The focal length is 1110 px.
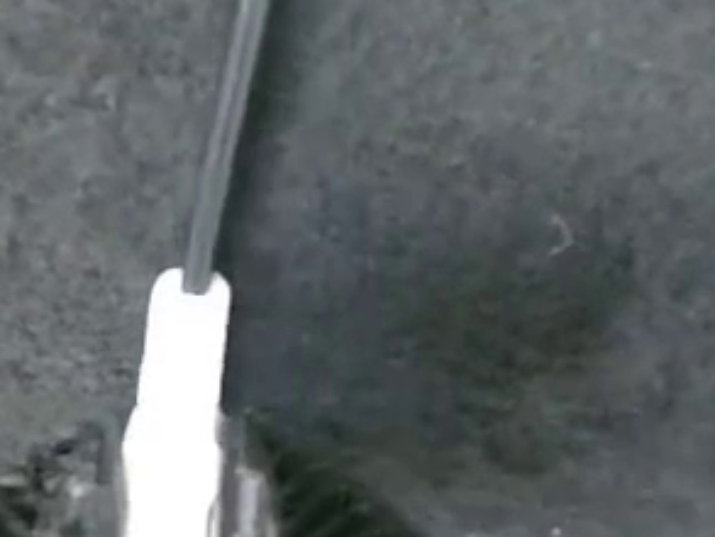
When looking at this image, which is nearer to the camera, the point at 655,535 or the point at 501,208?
the point at 501,208

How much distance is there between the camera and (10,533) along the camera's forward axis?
104 millimetres

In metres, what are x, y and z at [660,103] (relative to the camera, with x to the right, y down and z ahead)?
(0.027, -0.015, 0.105)

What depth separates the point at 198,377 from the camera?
0.379 feet

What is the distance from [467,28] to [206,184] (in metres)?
0.028

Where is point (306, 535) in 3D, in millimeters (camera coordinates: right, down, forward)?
(-5, 26, 108)

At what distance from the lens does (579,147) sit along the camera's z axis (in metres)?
0.107

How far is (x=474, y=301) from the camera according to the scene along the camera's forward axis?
0.380ft

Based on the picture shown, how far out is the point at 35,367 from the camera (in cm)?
11.9

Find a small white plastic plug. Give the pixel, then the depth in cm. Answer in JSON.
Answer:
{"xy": [174, 474], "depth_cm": 11.7}

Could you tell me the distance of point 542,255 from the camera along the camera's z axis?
4.46 inches

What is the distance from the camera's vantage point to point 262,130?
4.13 inches

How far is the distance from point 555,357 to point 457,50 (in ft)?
0.118

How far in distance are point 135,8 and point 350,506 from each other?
0.053m

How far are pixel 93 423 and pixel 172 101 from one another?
40mm

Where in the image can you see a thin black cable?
(250, 8)

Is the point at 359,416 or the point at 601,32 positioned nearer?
the point at 601,32

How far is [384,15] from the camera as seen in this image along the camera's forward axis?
100 millimetres
